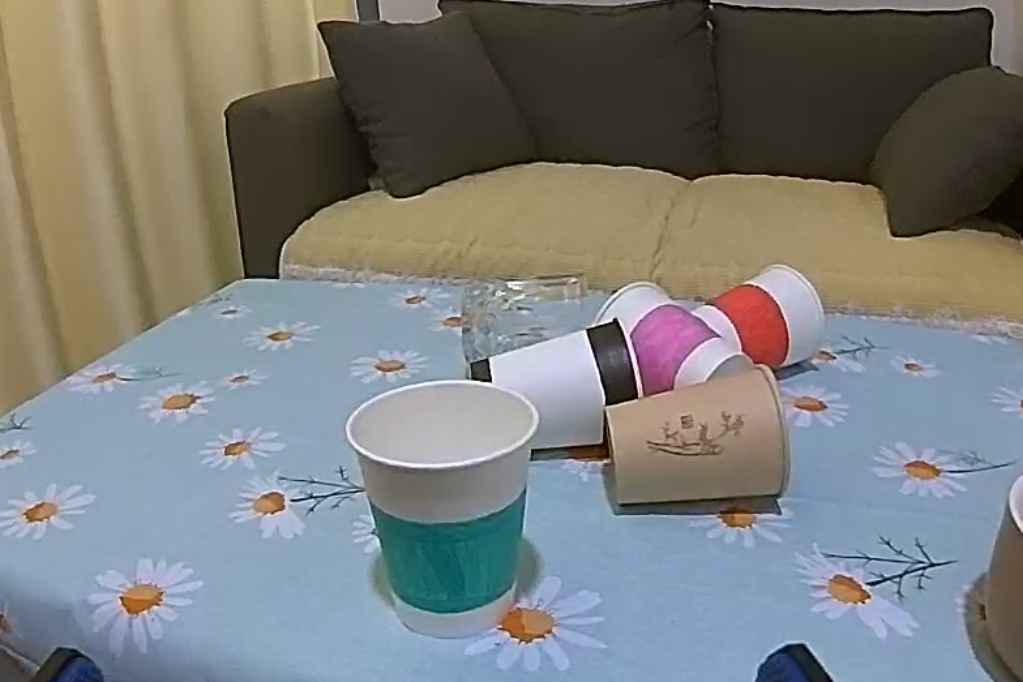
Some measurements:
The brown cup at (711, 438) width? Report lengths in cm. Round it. 6 cm
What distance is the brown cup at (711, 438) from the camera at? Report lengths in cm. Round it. 38 cm
